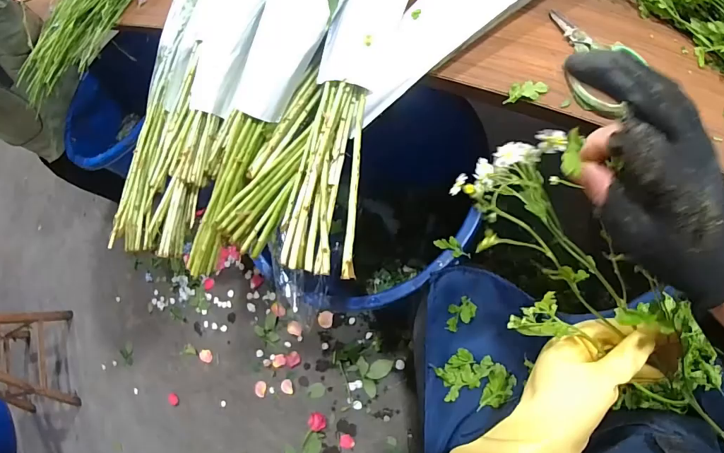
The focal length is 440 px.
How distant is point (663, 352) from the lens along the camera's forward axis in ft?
0.90

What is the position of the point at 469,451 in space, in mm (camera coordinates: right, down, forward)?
(77, 175, 296)

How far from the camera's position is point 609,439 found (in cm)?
29.9

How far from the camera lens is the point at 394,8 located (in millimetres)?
431

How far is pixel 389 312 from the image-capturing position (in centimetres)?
111.8

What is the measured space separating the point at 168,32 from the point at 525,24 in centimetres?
50.9

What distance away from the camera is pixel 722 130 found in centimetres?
32.4

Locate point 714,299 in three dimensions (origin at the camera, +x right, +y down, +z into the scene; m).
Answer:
(0.197, 0.043, 0.184)

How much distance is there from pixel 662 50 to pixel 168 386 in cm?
153.8

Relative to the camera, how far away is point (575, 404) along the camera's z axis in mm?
251

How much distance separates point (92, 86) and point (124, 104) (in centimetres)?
15.6

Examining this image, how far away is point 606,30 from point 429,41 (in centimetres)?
21.0

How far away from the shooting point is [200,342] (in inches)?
51.19

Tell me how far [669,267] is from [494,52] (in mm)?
330

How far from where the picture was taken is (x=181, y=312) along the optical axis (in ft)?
4.43

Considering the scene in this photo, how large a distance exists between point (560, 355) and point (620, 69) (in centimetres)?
21.0

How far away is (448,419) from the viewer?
44.9 cm

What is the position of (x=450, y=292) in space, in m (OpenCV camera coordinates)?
(0.115, 0.086, 0.552)
